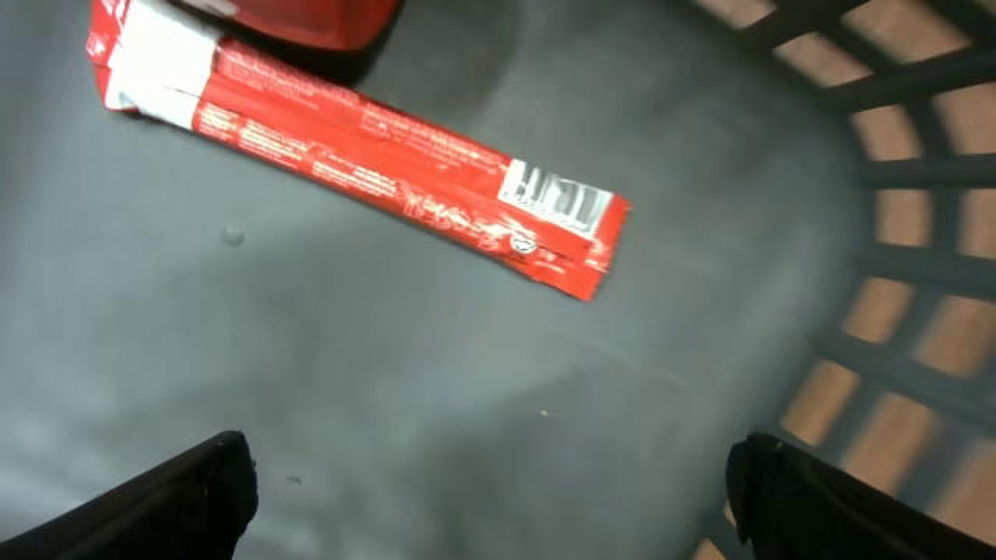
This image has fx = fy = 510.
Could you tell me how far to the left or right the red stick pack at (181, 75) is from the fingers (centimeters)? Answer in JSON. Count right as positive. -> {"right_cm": -8.2}
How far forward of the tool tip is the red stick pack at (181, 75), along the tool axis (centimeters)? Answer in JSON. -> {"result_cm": 6.9}
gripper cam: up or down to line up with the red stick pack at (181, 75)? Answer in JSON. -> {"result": "up"}
